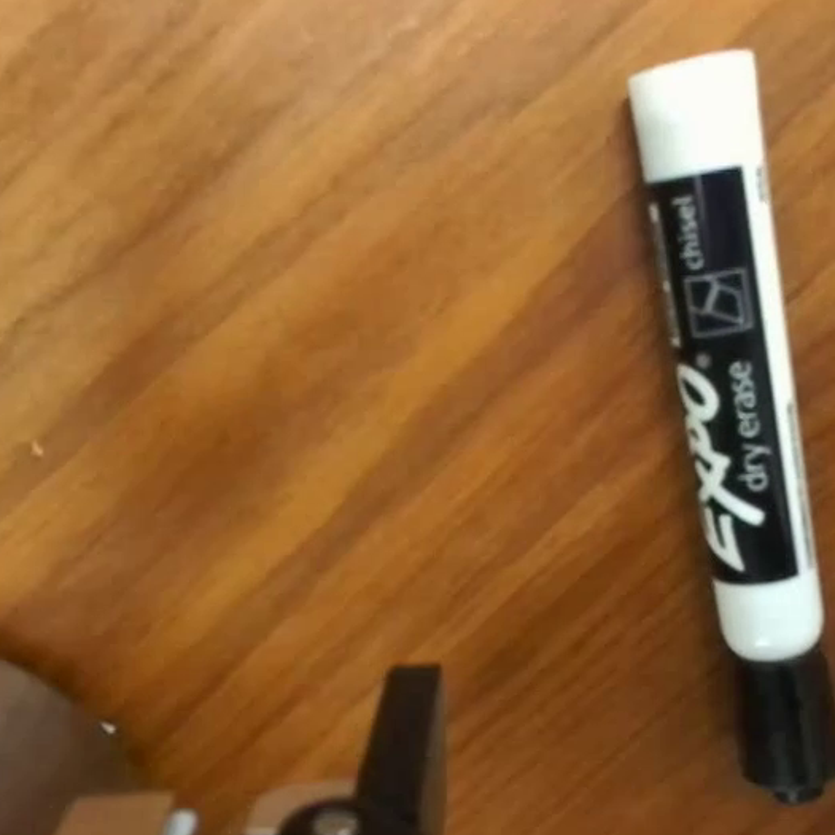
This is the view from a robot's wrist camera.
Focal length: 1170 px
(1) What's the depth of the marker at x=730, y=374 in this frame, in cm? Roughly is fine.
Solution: 19 cm or so.
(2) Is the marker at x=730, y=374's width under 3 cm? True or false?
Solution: true
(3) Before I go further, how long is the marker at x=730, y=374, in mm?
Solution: About 124 mm.
